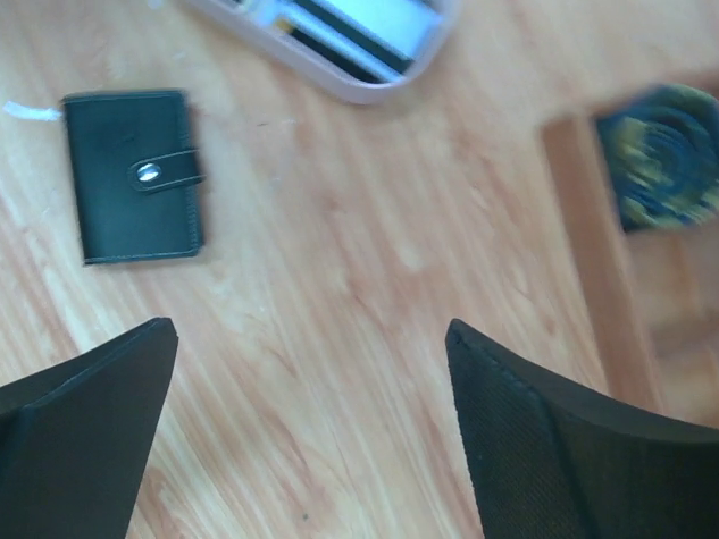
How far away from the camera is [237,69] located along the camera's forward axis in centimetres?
32.0

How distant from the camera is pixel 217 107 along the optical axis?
0.317m

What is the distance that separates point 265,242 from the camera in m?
0.325

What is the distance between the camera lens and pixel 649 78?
1.242ft

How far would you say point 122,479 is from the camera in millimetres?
109

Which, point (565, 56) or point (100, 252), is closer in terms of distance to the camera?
point (100, 252)

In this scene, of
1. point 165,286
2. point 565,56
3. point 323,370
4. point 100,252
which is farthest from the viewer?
point 565,56

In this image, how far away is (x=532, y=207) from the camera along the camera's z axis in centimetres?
36.2

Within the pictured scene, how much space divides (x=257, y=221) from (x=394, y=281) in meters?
0.103

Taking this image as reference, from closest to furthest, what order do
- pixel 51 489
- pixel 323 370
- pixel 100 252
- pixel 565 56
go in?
pixel 51 489, pixel 100 252, pixel 323 370, pixel 565 56

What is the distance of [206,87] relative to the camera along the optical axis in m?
0.316

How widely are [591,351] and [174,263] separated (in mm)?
306

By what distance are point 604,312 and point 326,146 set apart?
0.226 meters

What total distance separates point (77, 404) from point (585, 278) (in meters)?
0.349

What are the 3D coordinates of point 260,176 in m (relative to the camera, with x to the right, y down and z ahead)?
(-0.067, -0.063, 0.324)

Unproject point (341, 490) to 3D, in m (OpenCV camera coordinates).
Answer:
(-0.013, 0.153, 0.338)

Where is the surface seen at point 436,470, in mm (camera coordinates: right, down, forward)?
(54, 143, 351)

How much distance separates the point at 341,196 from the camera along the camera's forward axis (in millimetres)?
335

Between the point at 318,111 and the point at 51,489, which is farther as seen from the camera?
the point at 318,111

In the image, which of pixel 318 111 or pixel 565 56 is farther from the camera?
pixel 565 56

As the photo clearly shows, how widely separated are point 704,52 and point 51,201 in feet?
1.585

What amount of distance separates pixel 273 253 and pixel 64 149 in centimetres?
15.0

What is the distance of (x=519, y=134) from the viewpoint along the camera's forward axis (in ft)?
1.179
